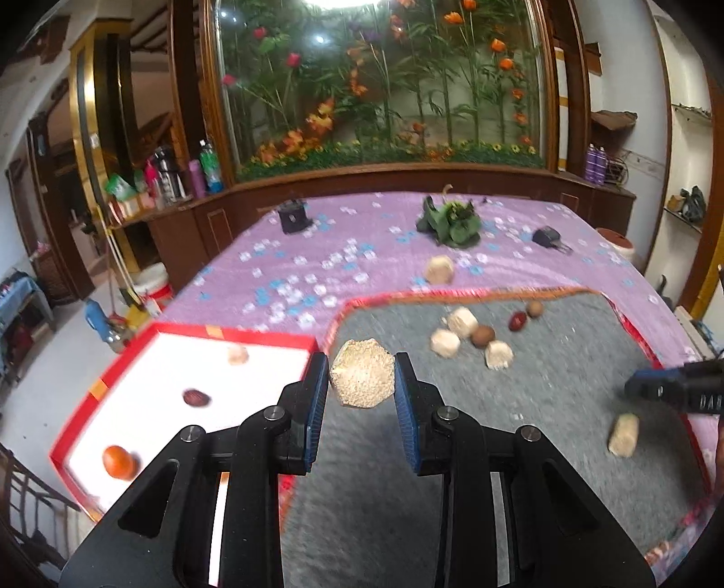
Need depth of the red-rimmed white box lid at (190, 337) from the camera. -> Roughly 31.7 centimeters from the viewpoint.
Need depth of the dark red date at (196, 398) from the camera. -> Roughly 22.3 centimeters from the viewpoint.
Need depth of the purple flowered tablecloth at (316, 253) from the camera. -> Roughly 49.6 centimeters from the viewpoint.
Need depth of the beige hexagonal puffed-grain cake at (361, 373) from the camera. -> Roughly 10.4 centimeters from the viewpoint.
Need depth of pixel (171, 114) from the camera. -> Roughly 129.3 centimeters from the viewpoint.
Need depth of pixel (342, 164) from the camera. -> Roughly 133.5 centimeters from the viewpoint.
